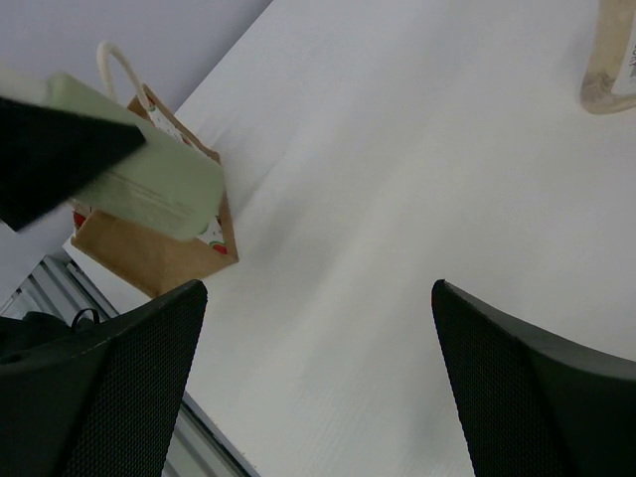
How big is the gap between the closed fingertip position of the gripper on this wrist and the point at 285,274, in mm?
325

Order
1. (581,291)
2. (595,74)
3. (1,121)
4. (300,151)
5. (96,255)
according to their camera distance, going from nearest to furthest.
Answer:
(1,121)
(581,291)
(595,74)
(96,255)
(300,151)

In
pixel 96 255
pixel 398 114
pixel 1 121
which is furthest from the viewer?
pixel 398 114

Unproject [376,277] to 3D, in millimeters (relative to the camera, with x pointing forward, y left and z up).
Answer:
(421, -58, -40)

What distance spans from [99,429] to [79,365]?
17 mm

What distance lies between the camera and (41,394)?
2.53 inches

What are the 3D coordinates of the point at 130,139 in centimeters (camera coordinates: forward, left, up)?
(23.4, 11.6, 6.1)

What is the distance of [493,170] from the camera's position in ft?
1.394

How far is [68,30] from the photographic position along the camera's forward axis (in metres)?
0.598

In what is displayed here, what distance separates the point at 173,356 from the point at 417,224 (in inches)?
13.86

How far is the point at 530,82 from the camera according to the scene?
1.505 feet

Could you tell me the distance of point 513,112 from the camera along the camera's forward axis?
17.65 inches

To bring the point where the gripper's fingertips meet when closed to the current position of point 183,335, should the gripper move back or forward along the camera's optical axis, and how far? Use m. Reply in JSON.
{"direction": "back", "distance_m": 0.022}

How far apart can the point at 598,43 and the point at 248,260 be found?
1.422ft

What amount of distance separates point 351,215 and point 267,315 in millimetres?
155

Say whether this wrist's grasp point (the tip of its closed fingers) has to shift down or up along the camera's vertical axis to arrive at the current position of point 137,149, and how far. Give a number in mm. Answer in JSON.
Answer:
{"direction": "up", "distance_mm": 73}

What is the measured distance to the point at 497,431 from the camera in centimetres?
9.3

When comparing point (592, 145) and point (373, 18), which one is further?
point (373, 18)

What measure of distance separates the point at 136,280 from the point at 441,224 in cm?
37.5

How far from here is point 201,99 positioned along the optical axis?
2.412 feet

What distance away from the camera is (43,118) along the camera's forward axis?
0.203 m

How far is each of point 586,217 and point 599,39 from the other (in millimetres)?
162

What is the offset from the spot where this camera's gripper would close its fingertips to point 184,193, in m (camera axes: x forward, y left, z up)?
(0.121, 0.095, 0.050)

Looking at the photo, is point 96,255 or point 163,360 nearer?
point 163,360

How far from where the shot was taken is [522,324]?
0.095m

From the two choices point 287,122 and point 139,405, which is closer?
point 139,405

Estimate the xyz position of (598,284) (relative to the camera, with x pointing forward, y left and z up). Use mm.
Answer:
(334, -240, -38)
